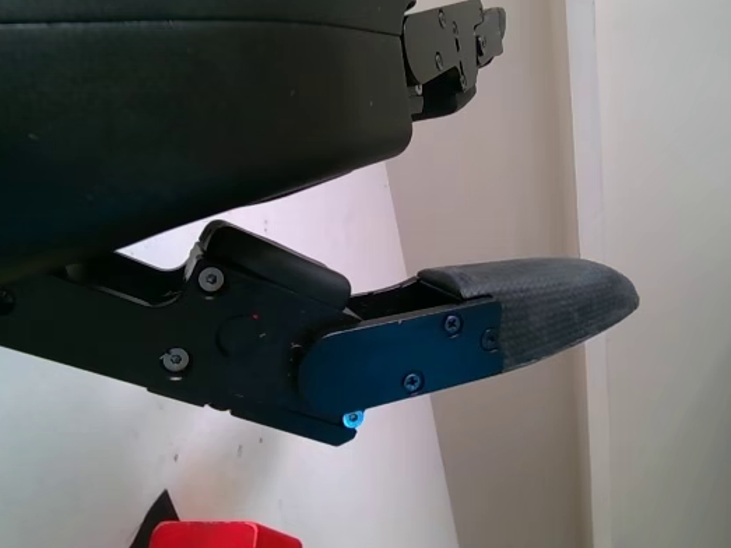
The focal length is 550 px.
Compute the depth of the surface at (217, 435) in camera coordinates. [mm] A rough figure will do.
That's 271mm.
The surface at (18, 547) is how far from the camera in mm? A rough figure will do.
Looks like 161mm.
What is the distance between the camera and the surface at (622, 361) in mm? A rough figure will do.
Estimated at 734mm.
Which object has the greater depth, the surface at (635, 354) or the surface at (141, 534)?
That would be the surface at (635, 354).
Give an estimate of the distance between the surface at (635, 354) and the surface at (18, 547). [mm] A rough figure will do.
Close to 731mm.
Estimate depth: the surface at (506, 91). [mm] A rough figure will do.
Roughly 631mm from the viewpoint.
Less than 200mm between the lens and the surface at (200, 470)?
Nope.
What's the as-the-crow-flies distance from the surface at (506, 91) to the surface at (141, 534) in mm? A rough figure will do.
Approximately 580mm.
